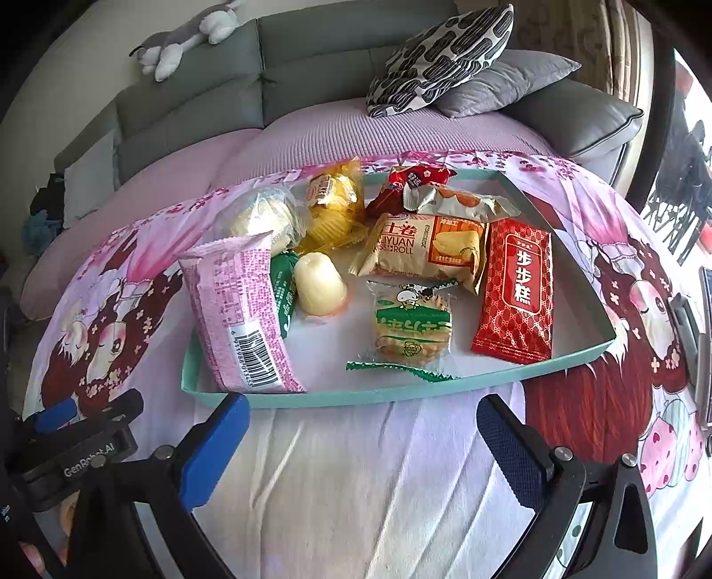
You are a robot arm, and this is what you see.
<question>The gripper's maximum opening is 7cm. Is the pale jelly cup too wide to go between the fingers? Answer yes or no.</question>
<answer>no</answer>
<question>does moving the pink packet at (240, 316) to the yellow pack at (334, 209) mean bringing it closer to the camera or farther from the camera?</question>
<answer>farther</answer>
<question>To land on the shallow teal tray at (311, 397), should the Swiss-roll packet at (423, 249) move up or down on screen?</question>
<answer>down</answer>
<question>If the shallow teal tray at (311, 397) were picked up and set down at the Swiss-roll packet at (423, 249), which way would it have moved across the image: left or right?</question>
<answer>right</answer>
